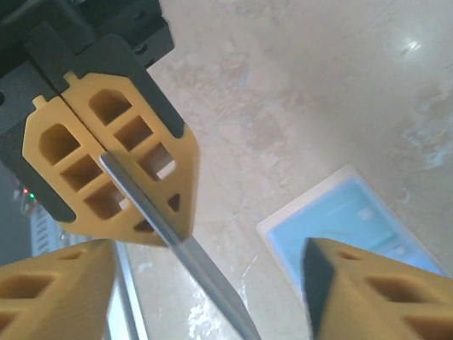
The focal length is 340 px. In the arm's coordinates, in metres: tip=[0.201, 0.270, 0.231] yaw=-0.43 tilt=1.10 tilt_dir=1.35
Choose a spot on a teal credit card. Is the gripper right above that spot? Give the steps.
Teal credit card: at (342, 211)
Where the gripper would land: (320, 321)
Gap right in the picture ≈ 0.035 m
Gap up in the picture ≈ 0.083 m
Picture right, in the arm's axes = (cos(yaw), sin(yaw)) = (cos(-0.43), sin(-0.43)) = (0.909, -0.417)
Picture up, in the arm's axes = (-sin(yaw), cos(yaw)) = (0.417, 0.909)
Move = gap right × picture right + gap up × picture up = 0.035 × (0.909, -0.417) + 0.083 × (0.417, 0.909) = (0.066, 0.061) m
Goal = tip + move = (0.201, 0.270) + (0.066, 0.061) = (0.267, 0.331) m
Distance to move = √(0.066² + 0.061²) = 0.090 m
Lined up (within 0.02 m)? 0.090 ≥ 0.02, so no
